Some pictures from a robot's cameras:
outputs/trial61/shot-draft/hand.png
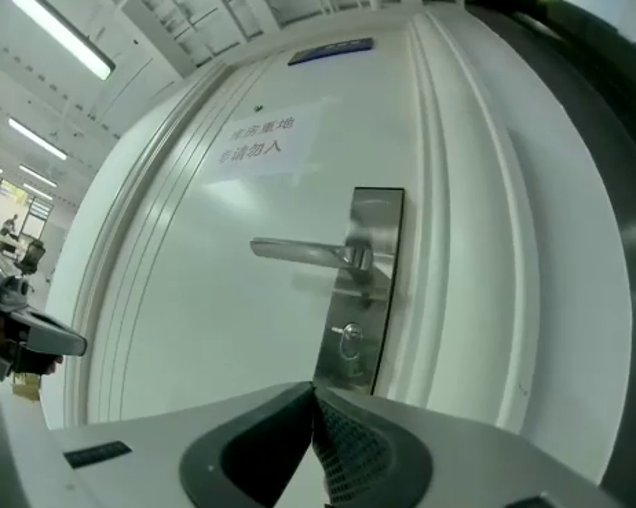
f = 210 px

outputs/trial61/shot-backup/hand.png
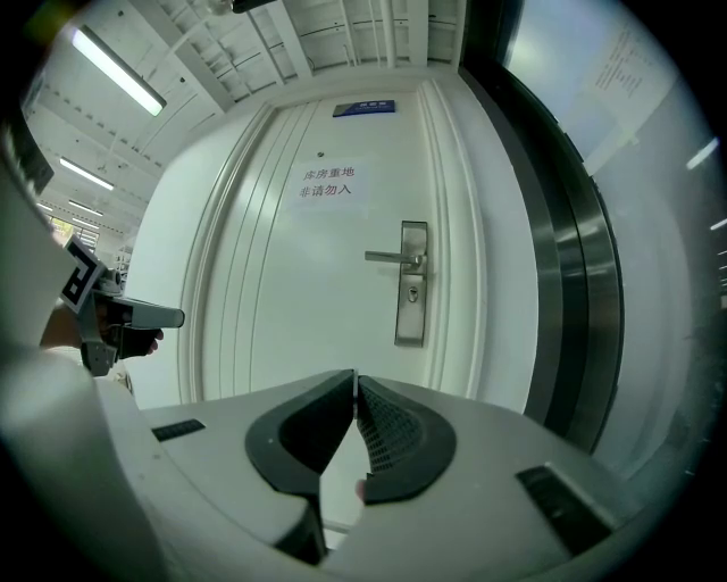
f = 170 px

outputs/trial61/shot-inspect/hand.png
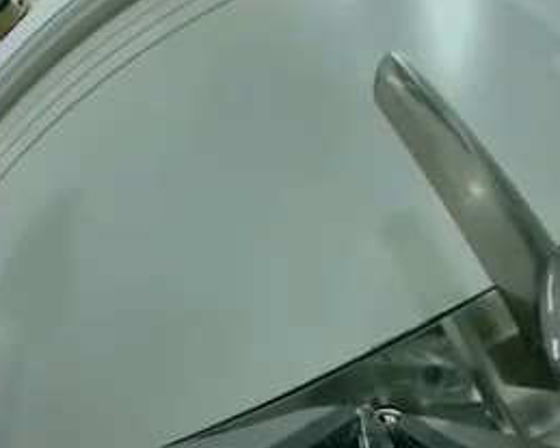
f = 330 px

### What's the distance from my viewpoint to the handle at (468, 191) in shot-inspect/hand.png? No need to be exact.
9 cm

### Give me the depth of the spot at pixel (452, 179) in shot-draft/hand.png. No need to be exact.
22 cm

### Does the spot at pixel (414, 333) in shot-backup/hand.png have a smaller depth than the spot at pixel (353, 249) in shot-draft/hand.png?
no

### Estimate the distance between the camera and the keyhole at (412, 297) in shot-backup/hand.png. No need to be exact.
42 cm

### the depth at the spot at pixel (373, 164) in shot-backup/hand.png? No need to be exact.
52 cm

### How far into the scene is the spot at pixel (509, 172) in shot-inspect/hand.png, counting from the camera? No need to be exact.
15 cm

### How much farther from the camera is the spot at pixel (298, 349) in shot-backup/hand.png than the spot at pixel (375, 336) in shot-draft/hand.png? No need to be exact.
24 cm

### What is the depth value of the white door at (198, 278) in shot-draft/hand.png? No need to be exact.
34 cm

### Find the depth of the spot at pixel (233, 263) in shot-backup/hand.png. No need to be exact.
53 cm

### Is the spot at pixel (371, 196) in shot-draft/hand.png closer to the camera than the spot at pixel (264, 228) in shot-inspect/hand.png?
no

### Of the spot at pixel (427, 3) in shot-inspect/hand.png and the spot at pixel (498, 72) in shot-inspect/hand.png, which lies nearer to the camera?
the spot at pixel (498, 72) in shot-inspect/hand.png

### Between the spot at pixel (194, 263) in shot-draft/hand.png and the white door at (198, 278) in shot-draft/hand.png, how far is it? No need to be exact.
4 cm

